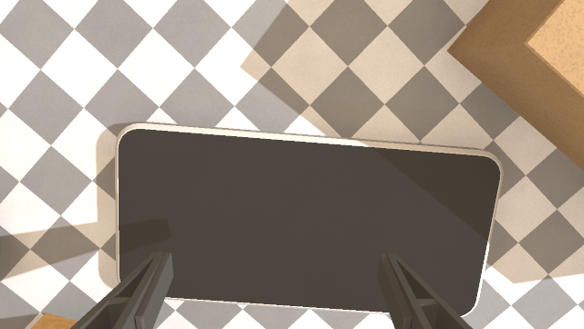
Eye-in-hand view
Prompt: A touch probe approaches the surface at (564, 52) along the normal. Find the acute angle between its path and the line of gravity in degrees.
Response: 0

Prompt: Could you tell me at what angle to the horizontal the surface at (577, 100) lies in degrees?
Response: 90

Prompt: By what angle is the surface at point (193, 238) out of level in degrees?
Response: 0

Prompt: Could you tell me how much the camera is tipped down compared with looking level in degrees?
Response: 77

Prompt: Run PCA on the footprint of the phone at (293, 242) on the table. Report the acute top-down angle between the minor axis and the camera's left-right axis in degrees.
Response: 83

